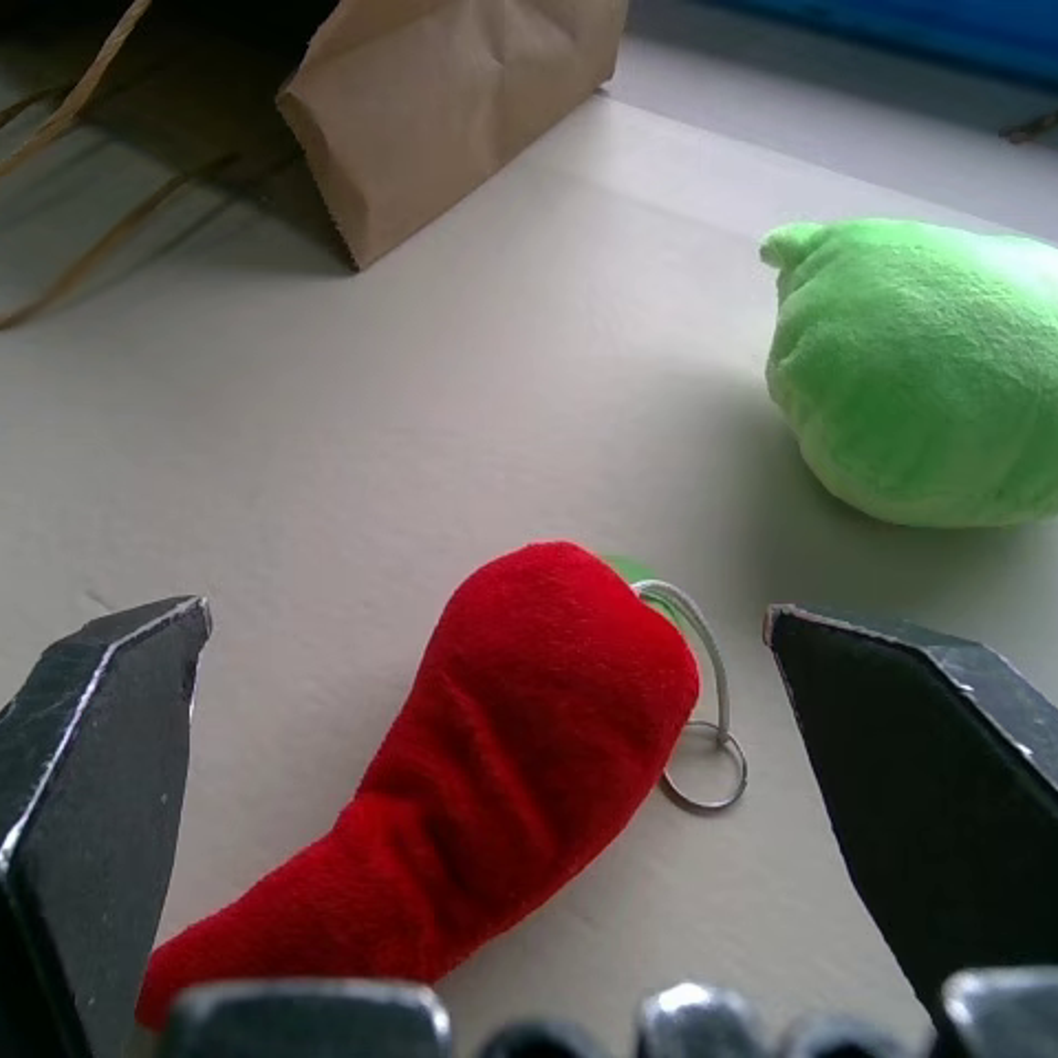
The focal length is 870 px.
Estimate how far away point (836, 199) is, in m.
0.30
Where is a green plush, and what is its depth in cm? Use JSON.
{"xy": [955, 369], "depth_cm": 17.4}
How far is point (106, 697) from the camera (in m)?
0.07
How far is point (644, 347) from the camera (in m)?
0.25
